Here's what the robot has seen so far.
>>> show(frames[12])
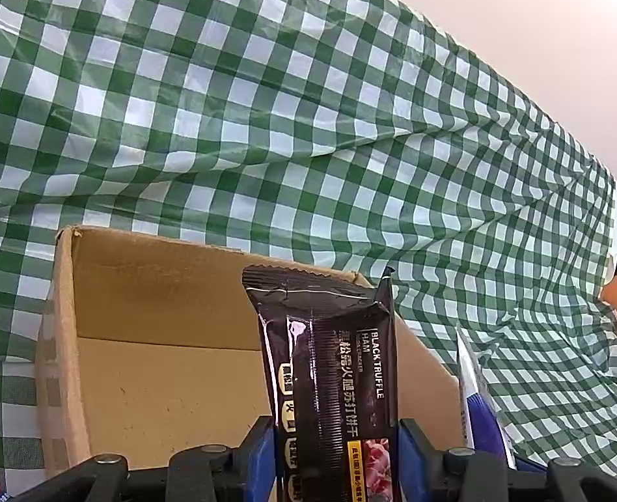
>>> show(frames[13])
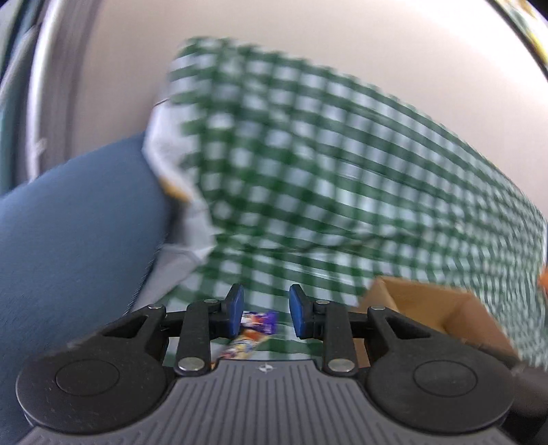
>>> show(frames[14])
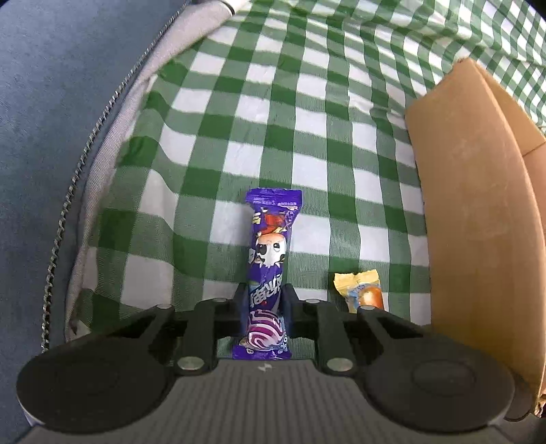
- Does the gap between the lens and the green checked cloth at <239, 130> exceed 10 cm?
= Yes.
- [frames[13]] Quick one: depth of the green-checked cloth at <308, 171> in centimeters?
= 48.3
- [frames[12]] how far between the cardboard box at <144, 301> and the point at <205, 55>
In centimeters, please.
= 32.8
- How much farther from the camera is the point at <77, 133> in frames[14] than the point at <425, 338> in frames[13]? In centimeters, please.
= 6.4
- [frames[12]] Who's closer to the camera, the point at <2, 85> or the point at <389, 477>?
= point at <389, 477>
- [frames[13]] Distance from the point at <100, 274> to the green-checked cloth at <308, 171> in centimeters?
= 40.1
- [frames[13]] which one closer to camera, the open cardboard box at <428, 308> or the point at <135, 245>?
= point at <135, 245>
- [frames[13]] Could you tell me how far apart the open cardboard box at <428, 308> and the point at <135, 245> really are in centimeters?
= 48.8
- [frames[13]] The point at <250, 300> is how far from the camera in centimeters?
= 39.5
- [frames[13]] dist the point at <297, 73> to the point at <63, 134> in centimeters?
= 71.7
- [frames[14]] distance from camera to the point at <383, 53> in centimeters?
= 31.1
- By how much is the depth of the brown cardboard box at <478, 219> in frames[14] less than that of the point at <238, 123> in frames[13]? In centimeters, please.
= 28.4
